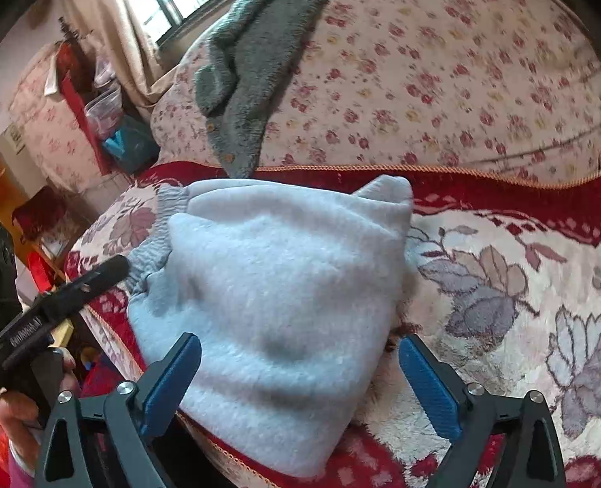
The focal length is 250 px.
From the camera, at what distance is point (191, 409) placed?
130mm

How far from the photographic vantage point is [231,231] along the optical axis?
20.6 centimetres

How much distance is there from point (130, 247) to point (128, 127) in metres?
0.667

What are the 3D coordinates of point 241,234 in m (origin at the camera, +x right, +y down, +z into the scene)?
(-0.048, -0.008, 0.200)

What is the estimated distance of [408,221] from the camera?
0.638 ft

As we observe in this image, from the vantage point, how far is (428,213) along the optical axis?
1.072ft

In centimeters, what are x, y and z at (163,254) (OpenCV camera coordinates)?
(-14.5, 0.9, 23.4)

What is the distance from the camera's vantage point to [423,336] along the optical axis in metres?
0.194

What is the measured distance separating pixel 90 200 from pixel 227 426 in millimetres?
1656

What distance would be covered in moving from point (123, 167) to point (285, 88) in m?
0.912

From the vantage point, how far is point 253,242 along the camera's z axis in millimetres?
189

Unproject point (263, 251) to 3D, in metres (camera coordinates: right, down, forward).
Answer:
(-0.027, 0.006, 0.180)

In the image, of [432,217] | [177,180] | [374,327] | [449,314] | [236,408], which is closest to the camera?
[236,408]

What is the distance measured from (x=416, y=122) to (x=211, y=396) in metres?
0.476

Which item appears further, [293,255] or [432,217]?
[432,217]

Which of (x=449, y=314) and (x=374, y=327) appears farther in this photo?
(x=449, y=314)

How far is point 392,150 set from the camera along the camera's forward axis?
41.0 centimetres

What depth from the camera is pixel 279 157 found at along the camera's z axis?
53.4cm

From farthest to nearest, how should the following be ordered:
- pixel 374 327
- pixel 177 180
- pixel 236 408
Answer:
pixel 177 180, pixel 374 327, pixel 236 408

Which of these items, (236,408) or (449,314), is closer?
(236,408)

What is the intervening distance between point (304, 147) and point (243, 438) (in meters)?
0.502

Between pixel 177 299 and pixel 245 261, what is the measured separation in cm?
8.5

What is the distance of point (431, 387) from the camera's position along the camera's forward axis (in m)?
0.073
